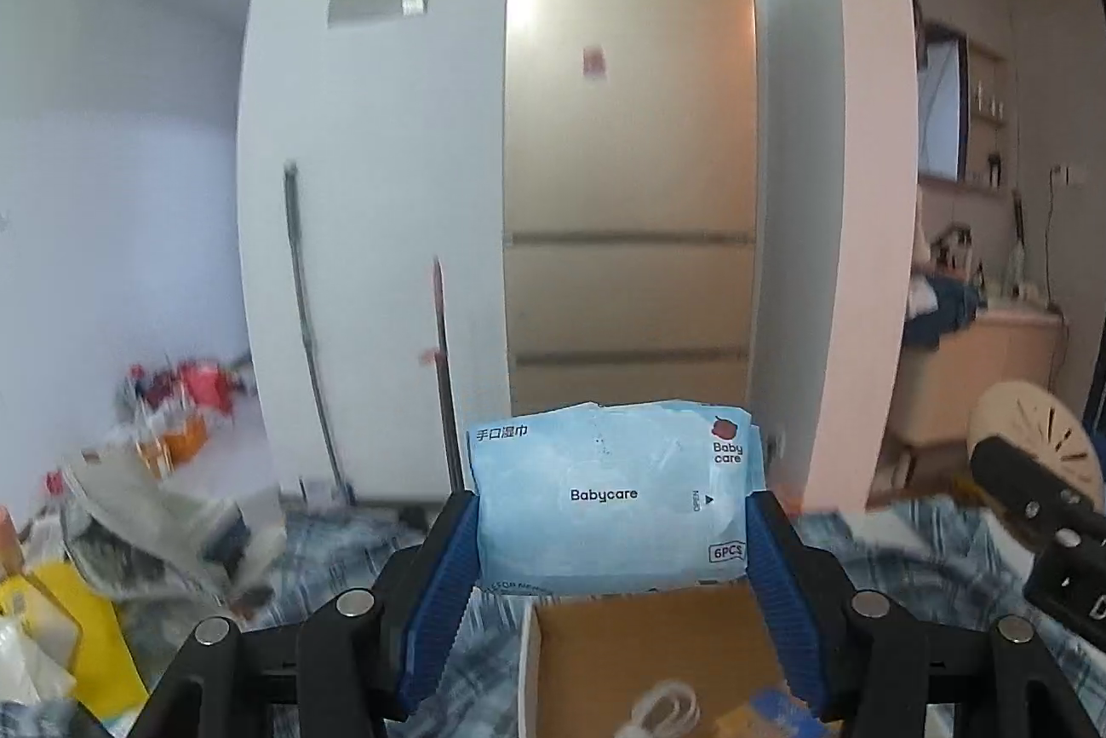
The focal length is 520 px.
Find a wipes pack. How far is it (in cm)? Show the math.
Position in the image: (629, 498)
Edges: (612, 407), (623, 592)
Size in pixels = √((623 − 612)² + (592 − 407)²) = 185 px
Real size ≈ 4.5 cm
Distance = focal length × real size / size in pixels = 520 × 4.5 / 185 = 12.6 cm
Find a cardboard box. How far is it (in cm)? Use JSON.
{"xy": [592, 655], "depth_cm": 33.4}
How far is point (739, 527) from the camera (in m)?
0.116
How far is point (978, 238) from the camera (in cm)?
165.4
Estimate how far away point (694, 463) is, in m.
0.120
